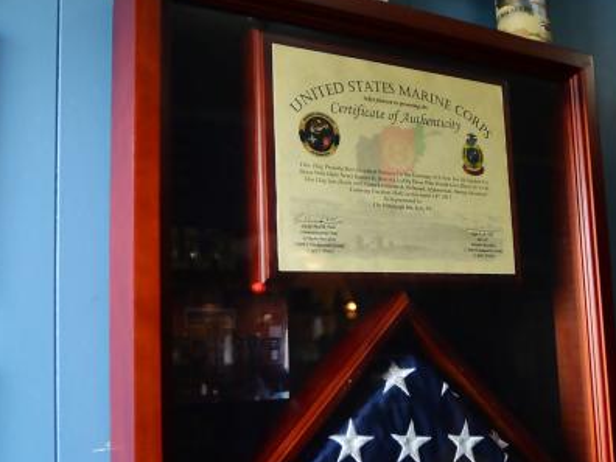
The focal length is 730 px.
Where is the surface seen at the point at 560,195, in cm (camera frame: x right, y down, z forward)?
(34, -5, 95)

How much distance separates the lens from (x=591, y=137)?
0.96 meters

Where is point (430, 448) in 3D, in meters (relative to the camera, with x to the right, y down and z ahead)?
(0.14, 0.25, 0.81)

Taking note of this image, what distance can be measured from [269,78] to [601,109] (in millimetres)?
665

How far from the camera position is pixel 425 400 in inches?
32.5

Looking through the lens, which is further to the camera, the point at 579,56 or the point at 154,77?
the point at 579,56

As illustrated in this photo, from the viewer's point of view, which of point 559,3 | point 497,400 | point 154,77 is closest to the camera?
point 154,77

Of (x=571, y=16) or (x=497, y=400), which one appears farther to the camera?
(x=571, y=16)

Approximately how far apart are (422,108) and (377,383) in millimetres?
333

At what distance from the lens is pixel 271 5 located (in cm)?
81

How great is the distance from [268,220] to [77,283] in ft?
0.68

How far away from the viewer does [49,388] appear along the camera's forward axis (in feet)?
2.45

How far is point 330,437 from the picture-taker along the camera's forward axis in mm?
780

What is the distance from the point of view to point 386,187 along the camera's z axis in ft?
2.76

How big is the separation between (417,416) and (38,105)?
0.53 metres

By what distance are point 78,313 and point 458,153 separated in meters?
0.47

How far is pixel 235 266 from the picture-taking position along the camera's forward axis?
2.51 feet

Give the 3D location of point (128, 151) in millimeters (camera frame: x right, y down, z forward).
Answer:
(-168, -74, 729)

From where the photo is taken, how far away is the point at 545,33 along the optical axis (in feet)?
3.29

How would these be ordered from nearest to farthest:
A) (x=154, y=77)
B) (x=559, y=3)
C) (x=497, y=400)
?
(x=154, y=77)
(x=497, y=400)
(x=559, y=3)

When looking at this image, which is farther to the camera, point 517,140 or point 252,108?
point 517,140

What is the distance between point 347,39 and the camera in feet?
2.81

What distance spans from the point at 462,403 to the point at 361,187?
0.28 metres
